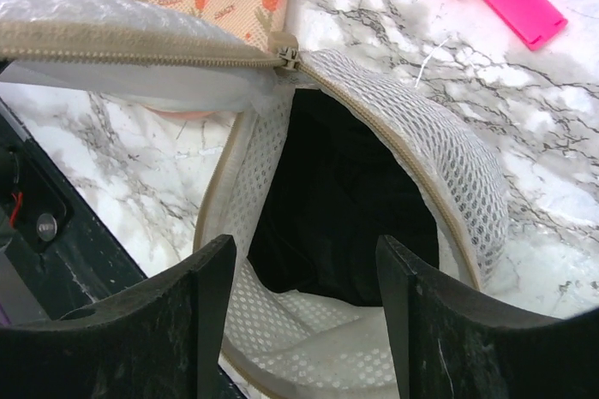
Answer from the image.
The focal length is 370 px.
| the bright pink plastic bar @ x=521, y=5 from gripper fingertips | 22.4 cm. |
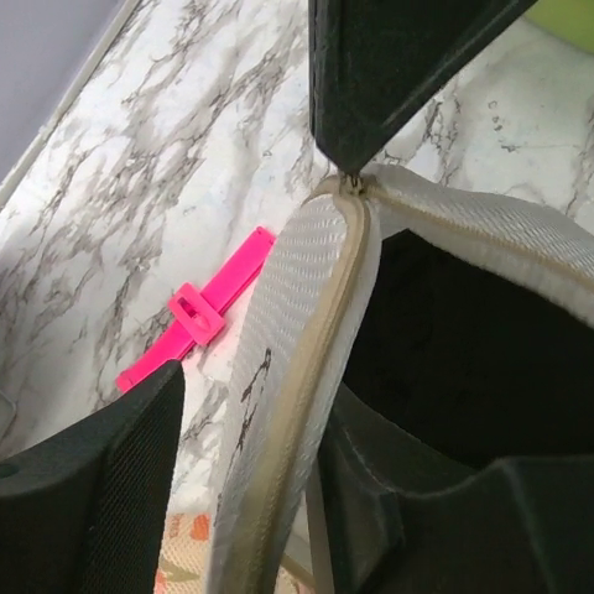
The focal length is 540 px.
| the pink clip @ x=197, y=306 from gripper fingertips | 24.2 cm. |
